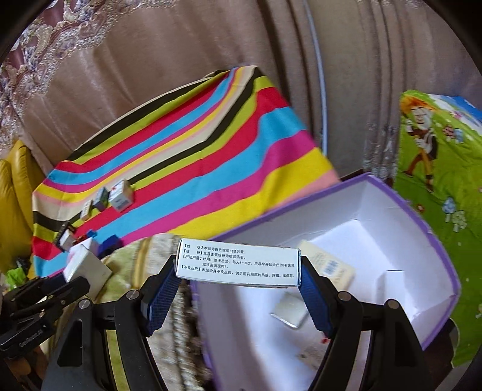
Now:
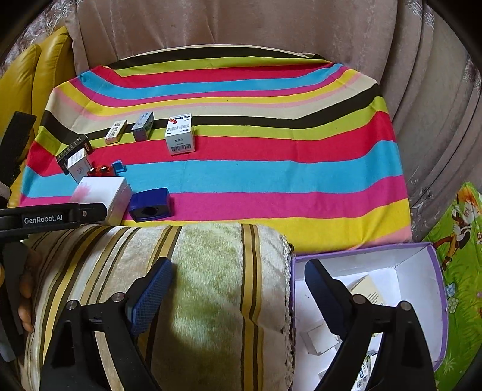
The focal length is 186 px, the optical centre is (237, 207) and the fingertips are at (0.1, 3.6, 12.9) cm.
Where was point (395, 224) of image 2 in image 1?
[306, 179]
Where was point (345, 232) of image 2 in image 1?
[242, 212]
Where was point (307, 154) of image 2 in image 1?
[210, 165]
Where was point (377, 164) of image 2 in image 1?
[264, 137]
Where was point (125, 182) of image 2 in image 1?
[93, 240]
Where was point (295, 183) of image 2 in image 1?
[197, 193]
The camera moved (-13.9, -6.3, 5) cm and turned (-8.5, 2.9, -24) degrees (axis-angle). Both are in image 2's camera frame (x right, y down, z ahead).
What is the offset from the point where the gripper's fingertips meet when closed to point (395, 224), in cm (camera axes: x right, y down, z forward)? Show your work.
In image 1: (306, 179)
Lens distortion: too large to triangulate
Depth ~ 20.7 cm
Right of the camera ~ 24.2 cm
Down from the camera ~ 2.6 cm
Offset = (right, down, depth) - fingertips = (24.2, 2.6, 20.7) - (0.1, 3.6, 12.9) = (24.1, -1.0, 7.8) cm
Would the fingertips close on that exact spot? no
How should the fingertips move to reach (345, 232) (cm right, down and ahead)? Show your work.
In image 1: (242, 212)
Lens distortion: too large to triangulate
Depth ~ 20.8 cm
Right of the camera ~ 13.9 cm
Down from the camera ~ 3.2 cm
Offset = (right, down, depth) - fingertips = (13.9, 3.2, 20.8) - (0.1, 3.6, 12.9) = (13.8, -0.4, 7.9) cm
Would the fingertips close on that exact spot? no
